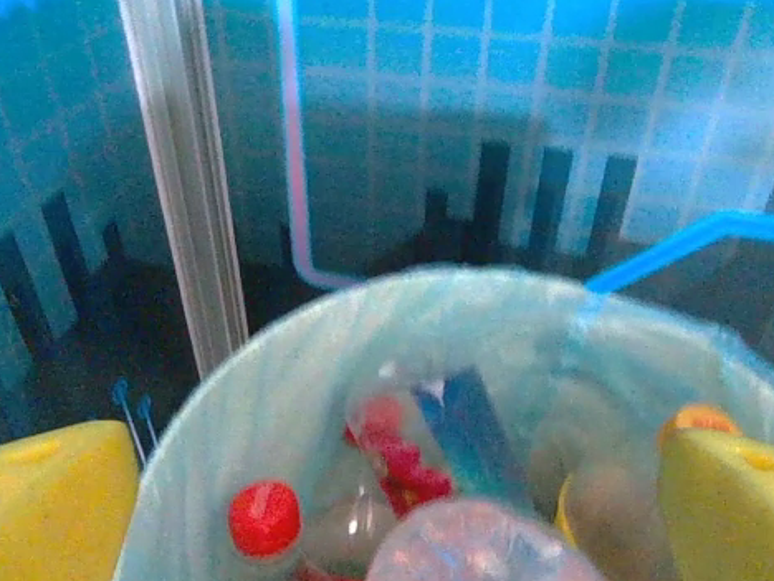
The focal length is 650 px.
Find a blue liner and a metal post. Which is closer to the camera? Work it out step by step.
Blue liner: pixel (270, 391), depth ≈ 29.3 cm
Metal post: pixel (171, 110), depth ≈ 45.4 cm
Depths: 29.3 < 45.4
Answer: blue liner
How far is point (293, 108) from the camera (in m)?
0.47
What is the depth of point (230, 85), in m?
0.47
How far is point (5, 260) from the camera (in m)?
0.34
